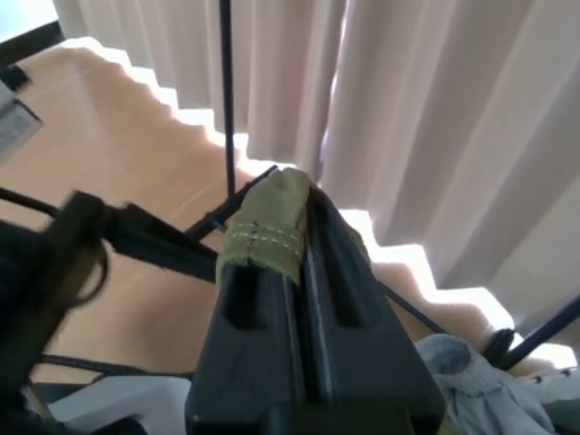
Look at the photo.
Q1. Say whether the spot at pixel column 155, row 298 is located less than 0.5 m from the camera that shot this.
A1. No.

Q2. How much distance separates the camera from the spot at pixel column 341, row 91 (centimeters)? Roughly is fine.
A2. 89 cm.

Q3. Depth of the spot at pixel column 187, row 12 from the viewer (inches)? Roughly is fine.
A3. 40 in.

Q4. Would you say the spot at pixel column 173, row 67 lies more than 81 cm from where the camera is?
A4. Yes.

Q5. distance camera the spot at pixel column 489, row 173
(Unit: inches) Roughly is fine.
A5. 34 in.

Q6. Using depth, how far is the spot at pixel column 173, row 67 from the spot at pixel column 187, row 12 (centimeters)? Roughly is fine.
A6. 23 cm.

